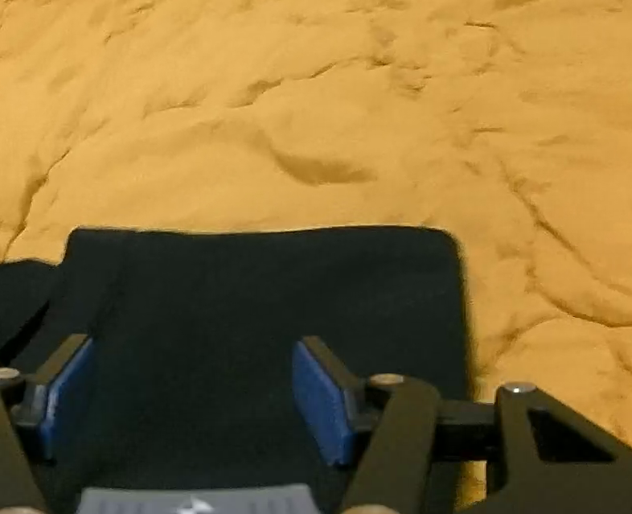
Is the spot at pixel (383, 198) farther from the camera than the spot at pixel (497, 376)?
yes
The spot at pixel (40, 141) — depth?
Close to 524 mm.
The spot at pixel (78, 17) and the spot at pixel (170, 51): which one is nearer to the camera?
Closer: the spot at pixel (170, 51)
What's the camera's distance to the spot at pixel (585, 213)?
311 mm, roughly.
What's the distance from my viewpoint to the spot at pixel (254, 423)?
Around 232 mm.
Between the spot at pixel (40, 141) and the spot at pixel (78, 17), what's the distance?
Around 522 mm, point to point.
